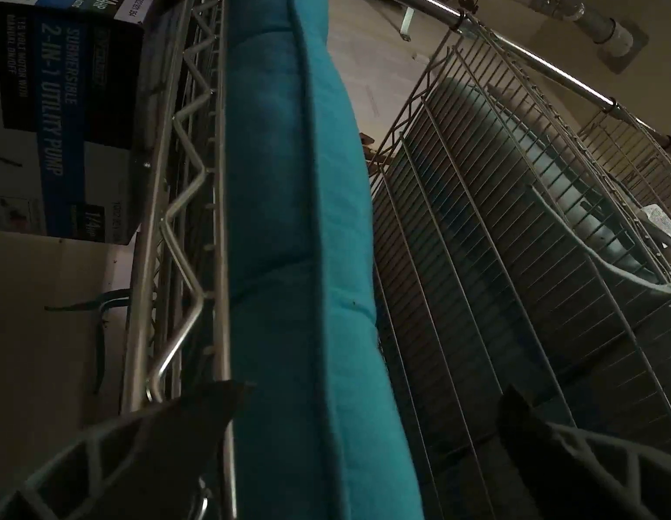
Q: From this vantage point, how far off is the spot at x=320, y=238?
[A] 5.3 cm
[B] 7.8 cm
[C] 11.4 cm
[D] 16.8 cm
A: [D] 16.8 cm
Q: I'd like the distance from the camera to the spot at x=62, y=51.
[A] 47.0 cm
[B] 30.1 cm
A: [B] 30.1 cm
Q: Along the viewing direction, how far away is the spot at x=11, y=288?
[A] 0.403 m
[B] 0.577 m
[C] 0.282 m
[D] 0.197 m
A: [B] 0.577 m
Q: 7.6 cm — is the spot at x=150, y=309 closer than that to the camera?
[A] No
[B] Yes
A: [A] No
